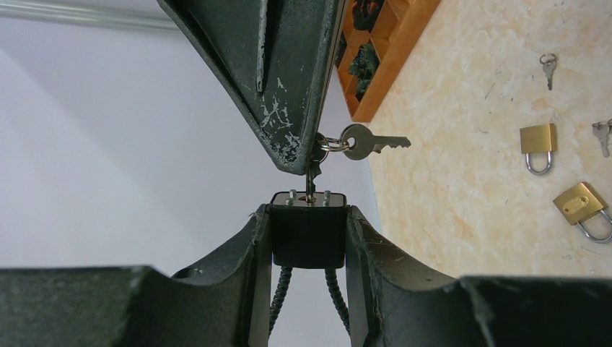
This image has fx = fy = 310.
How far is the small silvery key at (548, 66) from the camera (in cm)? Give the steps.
True size ≈ 4.1 cm
Endpoints: (548, 53), (548, 90)
Apparent size = 90 - 53 = 37 px
Depth = focal length · true size / apparent size = 310 · 4.1 / 37 = 34.4 cm
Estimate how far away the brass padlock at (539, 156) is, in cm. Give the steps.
True size ≈ 5.7 cm
Endpoints: (537, 126), (541, 174)
Apparent size = √((541 - 537)² + (174 - 126)²) = 48 px
Depth = focal length · true size / apparent size = 310 · 5.7 / 48 = 36.8 cm
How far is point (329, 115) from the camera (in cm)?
82.4
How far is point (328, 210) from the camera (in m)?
0.127
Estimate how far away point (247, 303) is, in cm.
7.5
